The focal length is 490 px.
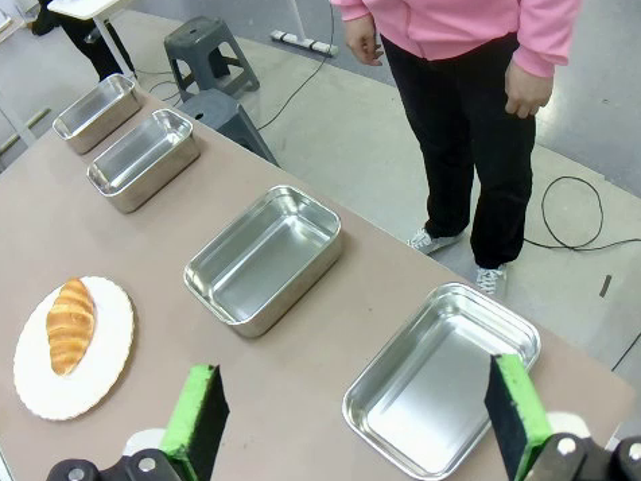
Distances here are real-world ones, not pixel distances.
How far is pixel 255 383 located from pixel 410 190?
141.3cm

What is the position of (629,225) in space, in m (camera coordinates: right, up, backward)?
(1.094, 0.052, -1.472)

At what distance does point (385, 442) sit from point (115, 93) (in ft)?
2.95

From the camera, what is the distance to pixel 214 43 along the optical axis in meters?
2.22

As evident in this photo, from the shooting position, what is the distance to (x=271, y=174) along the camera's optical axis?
0.72 m

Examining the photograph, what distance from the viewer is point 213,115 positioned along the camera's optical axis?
1657 mm

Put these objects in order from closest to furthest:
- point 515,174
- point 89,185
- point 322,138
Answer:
point 89,185 → point 515,174 → point 322,138

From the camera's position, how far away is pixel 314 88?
239.4 cm

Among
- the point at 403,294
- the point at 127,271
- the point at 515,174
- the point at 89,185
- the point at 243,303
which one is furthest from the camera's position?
the point at 515,174

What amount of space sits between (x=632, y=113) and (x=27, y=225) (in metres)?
2.21

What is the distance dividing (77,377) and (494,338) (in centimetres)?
52.5

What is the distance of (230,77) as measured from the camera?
255.1 centimetres

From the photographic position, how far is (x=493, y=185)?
1.16 meters

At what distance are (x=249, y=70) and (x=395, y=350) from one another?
7.626 ft

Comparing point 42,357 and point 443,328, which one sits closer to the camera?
point 443,328

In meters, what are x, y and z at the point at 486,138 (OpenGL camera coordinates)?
(0.369, 0.227, -1.015)

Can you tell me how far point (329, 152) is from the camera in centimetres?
207.7

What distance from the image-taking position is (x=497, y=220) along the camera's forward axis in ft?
4.17

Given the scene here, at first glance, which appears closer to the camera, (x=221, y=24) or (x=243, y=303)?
(x=243, y=303)

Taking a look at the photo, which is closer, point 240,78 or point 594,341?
point 594,341

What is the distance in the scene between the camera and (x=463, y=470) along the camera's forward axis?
421 mm

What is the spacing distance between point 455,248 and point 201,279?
1.18 m

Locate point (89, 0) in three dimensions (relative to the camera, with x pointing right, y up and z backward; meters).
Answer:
(-0.899, 0.926, -1.568)
